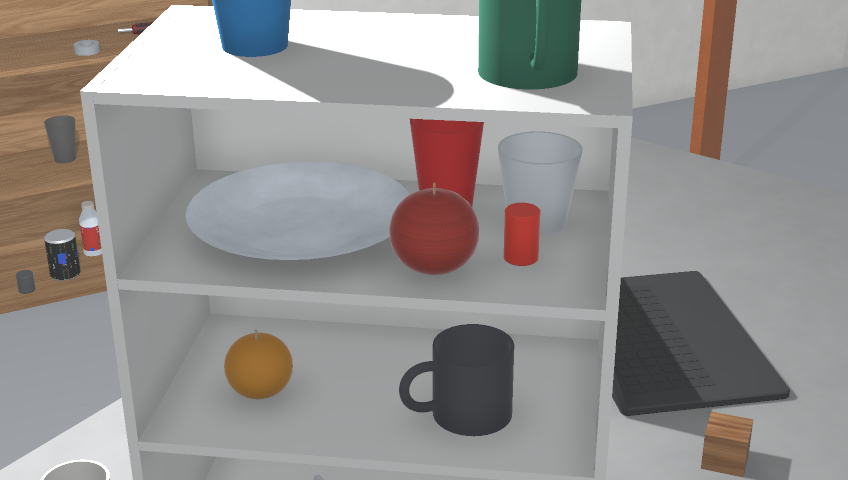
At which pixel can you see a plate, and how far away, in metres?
(296,210), 1.254 metres

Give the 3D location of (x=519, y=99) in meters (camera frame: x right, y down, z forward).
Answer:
(0.077, -0.114, 1.039)

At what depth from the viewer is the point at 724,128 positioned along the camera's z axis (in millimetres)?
4056

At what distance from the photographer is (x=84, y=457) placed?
150.8 centimetres

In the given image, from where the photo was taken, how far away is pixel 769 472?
4.842 ft

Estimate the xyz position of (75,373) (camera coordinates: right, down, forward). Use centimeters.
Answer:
(-76.6, 29.3, 281.7)

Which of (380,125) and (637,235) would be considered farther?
(637,235)

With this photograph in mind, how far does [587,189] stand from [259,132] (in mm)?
342

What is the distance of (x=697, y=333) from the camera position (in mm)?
1726

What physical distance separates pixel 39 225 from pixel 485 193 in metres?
2.214

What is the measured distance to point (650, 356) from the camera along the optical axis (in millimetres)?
1674

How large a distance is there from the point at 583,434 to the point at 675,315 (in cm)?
58.1

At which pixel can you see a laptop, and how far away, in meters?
[684, 349], 1.688 meters

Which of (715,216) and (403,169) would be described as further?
(715,216)

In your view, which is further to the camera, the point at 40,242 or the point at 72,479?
the point at 40,242

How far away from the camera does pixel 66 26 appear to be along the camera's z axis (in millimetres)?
3073

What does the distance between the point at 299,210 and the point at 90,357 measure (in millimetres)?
1762

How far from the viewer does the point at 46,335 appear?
2.960m

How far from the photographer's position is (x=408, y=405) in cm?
122.2
